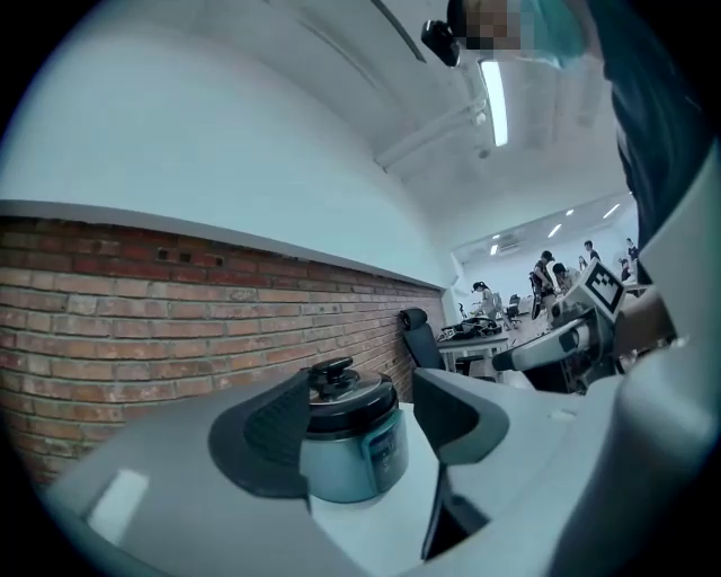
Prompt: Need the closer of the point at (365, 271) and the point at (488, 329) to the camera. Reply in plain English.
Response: The point at (365, 271), it seems.

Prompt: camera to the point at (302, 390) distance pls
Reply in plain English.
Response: Roughly 0.08 m.

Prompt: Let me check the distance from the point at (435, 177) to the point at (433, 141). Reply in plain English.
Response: Close to 1.07 m.

